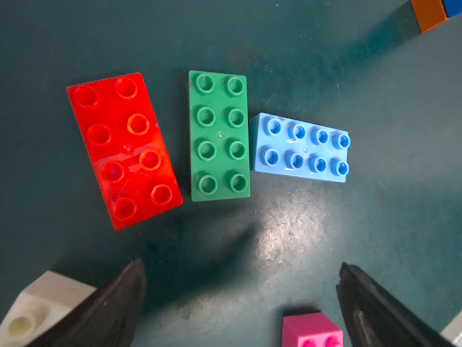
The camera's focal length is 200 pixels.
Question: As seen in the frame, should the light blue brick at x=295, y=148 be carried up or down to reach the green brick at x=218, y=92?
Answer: Up.

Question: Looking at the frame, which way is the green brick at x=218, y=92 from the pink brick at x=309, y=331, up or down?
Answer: Up.

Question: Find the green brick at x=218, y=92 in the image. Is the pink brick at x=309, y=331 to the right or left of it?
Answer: Right.

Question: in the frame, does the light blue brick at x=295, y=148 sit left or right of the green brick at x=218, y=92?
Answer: Right.

